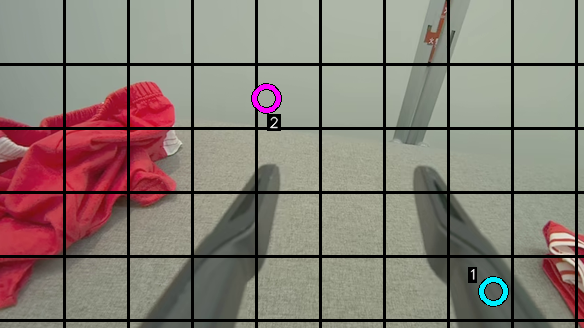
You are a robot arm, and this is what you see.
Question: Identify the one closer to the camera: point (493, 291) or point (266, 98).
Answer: point (493, 291)

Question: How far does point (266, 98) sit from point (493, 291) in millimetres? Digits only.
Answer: 726

